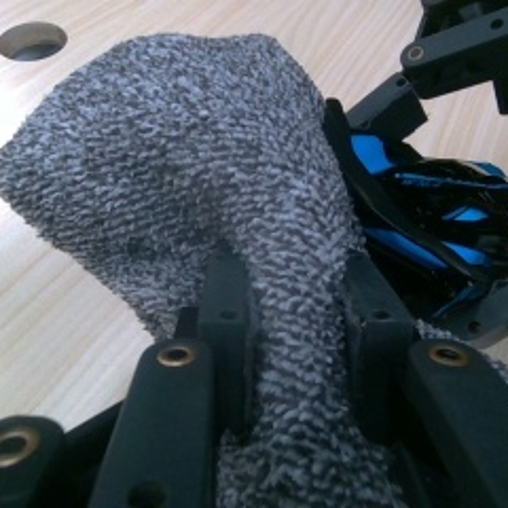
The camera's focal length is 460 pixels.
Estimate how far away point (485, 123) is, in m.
0.31
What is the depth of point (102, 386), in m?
0.20
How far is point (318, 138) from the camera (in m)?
0.10
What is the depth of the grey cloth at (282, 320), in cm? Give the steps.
True size ≈ 9.9 cm
Edges: (98, 57), (385, 466)
Apparent size = sqrt((385 - 98)^2 + (466 - 57)^2) = 500 px
Distance from the camera = focal length * true size / apparent size = 460 * 9.9 / 500 = 9.1 cm
